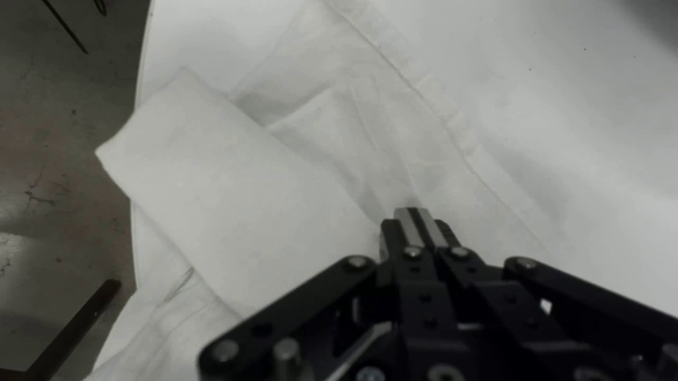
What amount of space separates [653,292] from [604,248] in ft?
0.145

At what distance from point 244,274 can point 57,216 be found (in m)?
1.056

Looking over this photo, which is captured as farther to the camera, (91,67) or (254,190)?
(91,67)

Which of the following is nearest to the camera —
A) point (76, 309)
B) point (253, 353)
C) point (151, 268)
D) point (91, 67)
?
point (253, 353)

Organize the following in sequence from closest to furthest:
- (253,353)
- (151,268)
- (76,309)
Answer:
(253,353) → (151,268) → (76,309)

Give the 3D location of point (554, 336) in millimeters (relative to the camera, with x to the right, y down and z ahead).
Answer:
(48, 32, 86)

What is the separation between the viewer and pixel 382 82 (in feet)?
0.618

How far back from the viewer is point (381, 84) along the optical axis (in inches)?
7.42

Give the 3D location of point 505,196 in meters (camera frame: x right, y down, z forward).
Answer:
(0.088, 0.003, 0.205)

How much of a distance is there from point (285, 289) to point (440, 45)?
147 millimetres

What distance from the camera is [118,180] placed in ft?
0.595

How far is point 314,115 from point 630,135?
0.568 feet

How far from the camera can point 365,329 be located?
0.123 meters

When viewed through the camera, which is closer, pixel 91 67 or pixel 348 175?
pixel 348 175

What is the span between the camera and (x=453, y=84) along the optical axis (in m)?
0.204

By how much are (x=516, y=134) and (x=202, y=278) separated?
18.8cm

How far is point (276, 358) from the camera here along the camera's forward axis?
3.37 inches

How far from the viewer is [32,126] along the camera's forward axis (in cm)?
95.3

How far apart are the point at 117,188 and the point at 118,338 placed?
906 millimetres

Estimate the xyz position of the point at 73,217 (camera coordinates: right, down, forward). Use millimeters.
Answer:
(-680, 70, 1001)

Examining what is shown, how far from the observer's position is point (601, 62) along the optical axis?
0.206 metres

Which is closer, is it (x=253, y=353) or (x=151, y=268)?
(x=253, y=353)

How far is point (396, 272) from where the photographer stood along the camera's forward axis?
11.9 centimetres
